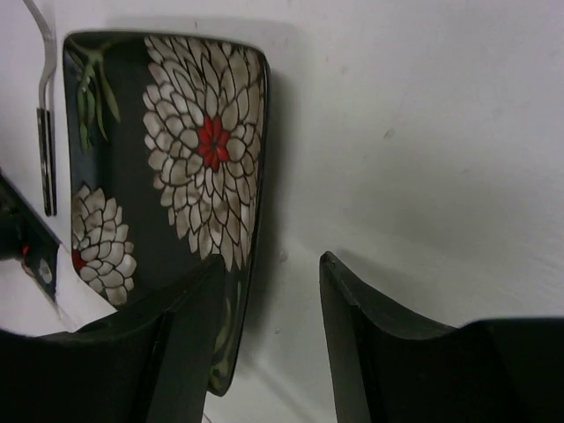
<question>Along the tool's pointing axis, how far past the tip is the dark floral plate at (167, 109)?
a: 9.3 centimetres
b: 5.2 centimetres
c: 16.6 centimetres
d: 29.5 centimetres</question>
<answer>a</answer>
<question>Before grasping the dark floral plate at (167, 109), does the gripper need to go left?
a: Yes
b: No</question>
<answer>a</answer>
